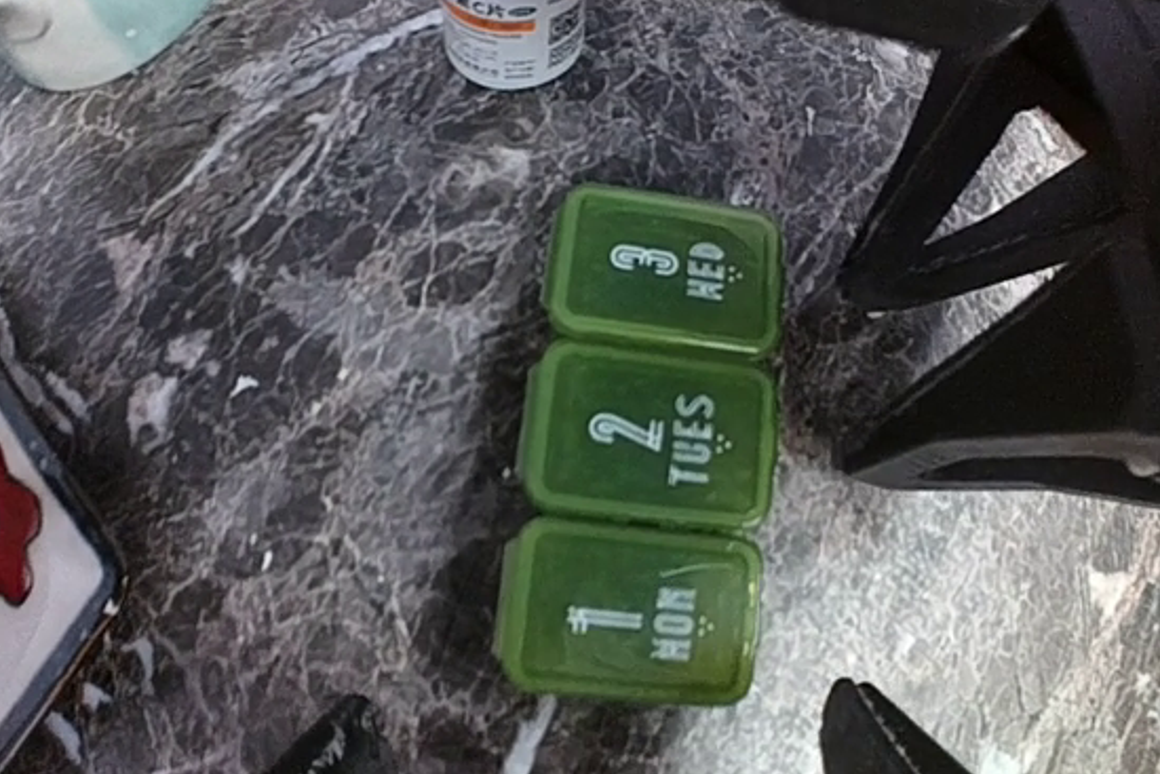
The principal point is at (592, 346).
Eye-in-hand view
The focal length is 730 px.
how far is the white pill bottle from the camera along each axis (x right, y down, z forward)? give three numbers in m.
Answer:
(-0.017, -0.066, 0.133)
